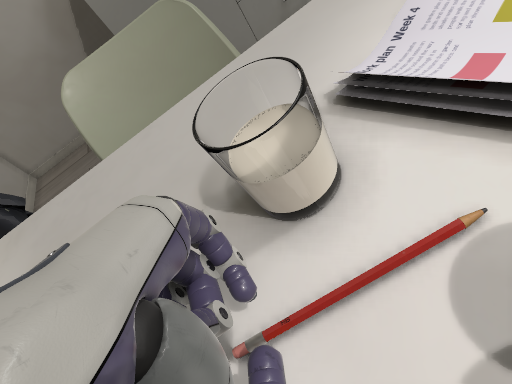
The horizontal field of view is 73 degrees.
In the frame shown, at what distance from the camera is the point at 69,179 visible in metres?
2.189

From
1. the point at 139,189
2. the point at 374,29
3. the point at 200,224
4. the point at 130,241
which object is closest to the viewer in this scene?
the point at 130,241

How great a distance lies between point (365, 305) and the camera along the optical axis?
206mm

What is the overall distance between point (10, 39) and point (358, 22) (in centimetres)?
222.1

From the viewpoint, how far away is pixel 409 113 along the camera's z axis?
271 mm

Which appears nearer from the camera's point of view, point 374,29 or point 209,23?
point 374,29

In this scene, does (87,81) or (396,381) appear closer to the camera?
(396,381)

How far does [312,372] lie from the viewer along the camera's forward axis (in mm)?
198

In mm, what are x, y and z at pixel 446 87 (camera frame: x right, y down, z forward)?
(138, -76, 253)

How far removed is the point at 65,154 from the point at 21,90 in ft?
1.569

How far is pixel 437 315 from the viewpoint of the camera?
0.609ft

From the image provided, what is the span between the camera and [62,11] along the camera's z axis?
1.930 meters

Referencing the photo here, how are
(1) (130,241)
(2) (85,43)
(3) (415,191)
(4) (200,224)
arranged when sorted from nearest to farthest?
(1) (130,241) < (4) (200,224) < (3) (415,191) < (2) (85,43)

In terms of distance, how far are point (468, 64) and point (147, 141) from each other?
0.348 metres

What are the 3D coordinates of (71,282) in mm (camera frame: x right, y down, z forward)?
(-43, 21, 82)

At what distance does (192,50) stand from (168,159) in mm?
470

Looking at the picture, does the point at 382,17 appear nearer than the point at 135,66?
Yes

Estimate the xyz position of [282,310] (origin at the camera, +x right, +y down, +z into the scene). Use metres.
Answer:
(0.017, 0.077, 0.228)

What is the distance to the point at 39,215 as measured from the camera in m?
0.464

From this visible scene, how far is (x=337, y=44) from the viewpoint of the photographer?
0.368 m

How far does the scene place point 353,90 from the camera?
11.92 inches

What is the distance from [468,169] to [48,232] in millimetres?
446

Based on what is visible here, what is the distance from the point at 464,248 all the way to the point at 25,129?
102.30 inches
